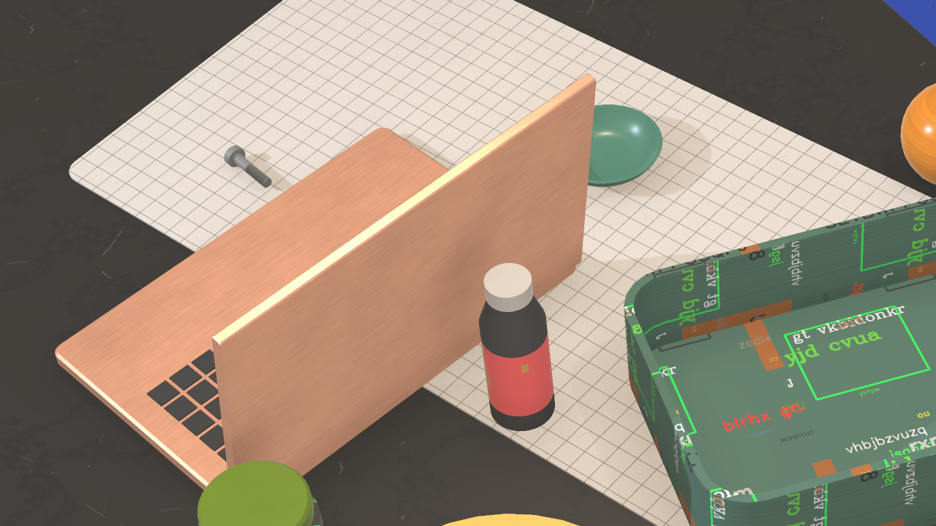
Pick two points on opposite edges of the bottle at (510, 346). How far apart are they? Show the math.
Real size ≈ 4.2 cm
Edges: (482, 350), (548, 343)
Size in the image = √((548 − 482)² + (350 − 343)²) = 66 px
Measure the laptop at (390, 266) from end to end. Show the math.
Real size ≈ 35.8 cm
Edges: (142, 436), (591, 130)
Size in the image = √((591 − 142)² + (436 − 130)²) = 543 px
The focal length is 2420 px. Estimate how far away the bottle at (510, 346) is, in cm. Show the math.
Depth = focal length × real size ÷ size in the image = 2420 × 4.2 ÷ 66 = 154.0 cm
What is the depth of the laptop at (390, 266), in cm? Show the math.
Depth = focal length × real size ÷ size in the image = 2420 × 35.8 ÷ 543 = 159.6 cm
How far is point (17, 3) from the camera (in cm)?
194.5
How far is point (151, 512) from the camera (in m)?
1.562
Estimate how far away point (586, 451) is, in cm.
156.2
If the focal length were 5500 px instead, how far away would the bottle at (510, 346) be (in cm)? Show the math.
Depth = focal length × real size ÷ size in the image = 5500 × 4.2 ÷ 66 = 350.0 cm
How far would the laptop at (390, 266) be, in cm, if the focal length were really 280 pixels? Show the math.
Depth = focal length × real size ÷ size in the image = 280 × 35.8 ÷ 543 = 18.5 cm
